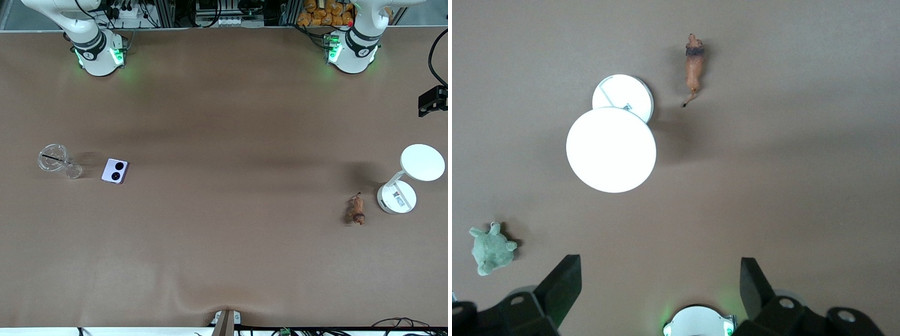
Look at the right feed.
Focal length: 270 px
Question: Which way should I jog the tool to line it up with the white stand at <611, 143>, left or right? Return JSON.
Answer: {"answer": "left"}

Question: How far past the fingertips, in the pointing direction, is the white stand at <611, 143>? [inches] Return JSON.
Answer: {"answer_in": 8}

